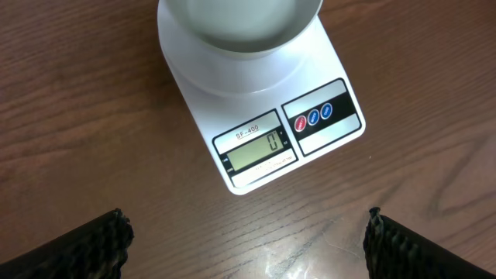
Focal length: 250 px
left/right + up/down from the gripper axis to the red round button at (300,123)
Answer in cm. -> Right by 4.9 centimeters; down by 2.1 centimeters.
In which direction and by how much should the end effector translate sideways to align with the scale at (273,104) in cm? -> Right by 2.2 centimeters.
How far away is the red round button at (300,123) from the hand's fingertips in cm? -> Approximately 16.4 centimeters.
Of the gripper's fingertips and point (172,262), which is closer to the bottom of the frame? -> Point (172,262).
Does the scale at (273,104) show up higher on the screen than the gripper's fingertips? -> Yes.
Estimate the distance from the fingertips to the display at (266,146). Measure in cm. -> Approximately 14.9 centimeters.
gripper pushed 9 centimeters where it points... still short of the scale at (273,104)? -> Yes.
